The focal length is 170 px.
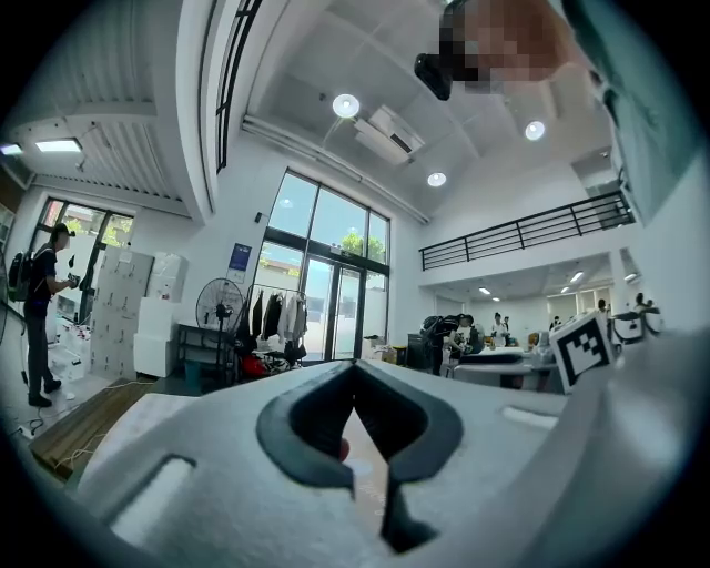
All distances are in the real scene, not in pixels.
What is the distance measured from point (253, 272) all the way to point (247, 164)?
2251 mm

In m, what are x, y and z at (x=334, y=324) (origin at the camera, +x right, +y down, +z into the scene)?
(-0.444, 1.045, 3.714)

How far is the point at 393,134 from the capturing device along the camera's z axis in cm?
265.6

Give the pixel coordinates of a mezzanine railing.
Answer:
[521, 234]

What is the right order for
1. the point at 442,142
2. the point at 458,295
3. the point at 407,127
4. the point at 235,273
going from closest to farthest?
the point at 235,273, the point at 407,127, the point at 442,142, the point at 458,295

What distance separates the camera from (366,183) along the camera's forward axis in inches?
164.12

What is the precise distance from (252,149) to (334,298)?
12.585 feet

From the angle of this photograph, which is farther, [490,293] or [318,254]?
[490,293]

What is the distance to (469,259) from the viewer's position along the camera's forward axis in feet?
13.613

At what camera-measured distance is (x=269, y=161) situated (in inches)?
115.56

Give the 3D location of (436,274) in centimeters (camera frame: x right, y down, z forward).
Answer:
(257.3, -13.5, 487.6)

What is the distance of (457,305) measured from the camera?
22.962 ft

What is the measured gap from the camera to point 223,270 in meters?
2.287

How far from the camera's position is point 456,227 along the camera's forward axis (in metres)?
4.570

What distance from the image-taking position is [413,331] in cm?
482.6

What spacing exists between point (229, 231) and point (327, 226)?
219.0 centimetres

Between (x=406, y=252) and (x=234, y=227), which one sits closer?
(x=234, y=227)

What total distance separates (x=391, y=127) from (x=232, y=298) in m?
4.398
